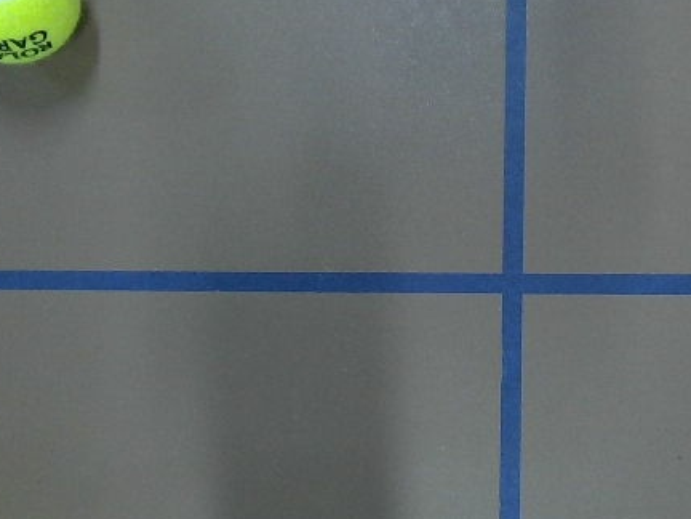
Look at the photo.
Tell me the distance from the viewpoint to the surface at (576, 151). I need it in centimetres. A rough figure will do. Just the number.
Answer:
36
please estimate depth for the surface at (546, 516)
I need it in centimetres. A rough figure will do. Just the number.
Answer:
35
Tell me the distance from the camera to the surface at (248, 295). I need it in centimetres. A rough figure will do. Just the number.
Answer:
38
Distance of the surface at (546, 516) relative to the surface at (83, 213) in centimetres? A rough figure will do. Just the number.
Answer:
28
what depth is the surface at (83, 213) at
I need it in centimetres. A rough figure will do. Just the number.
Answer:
40
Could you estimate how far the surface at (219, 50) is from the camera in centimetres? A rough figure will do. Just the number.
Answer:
39
